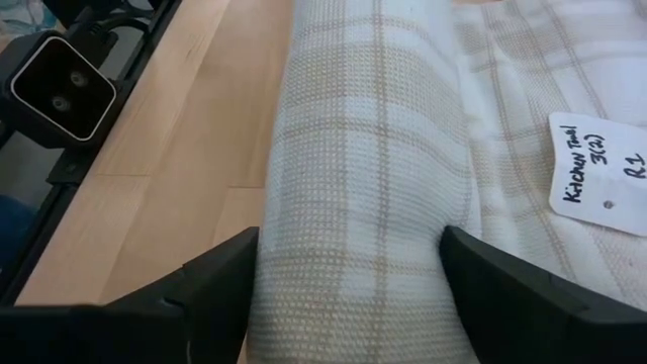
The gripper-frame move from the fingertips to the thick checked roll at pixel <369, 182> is 0.3 cm to the right, 2.3 cm up and 0.8 cm back.
